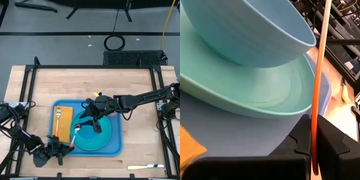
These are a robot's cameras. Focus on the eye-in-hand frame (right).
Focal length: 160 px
Prompt: Range to the light-blue tray near (234, 132)? (Unit: meters) Round it.
Response: 0.14 m

Prompt: From the camera, how far is the spot at pixel (234, 141)? (Unit: meters) Round it.
Response: 0.14 m

Prompt: Which sits further from the lens, the teal bowl near (249, 32) or the teal plate near (229, 82)?
Response: the teal plate

Prompt: What's the depth to the spot at pixel (183, 111)? (Unit: meters) Round it.
Response: 0.13 m

Prompt: Checking: how far is the spot at pixel (290, 98) from my camera right now? (Unit: meters) Round it.
Response: 0.22 m

Prompt: the depth at the spot at pixel (339, 19)? (Unit: meters) Round it.
Response: 1.16 m

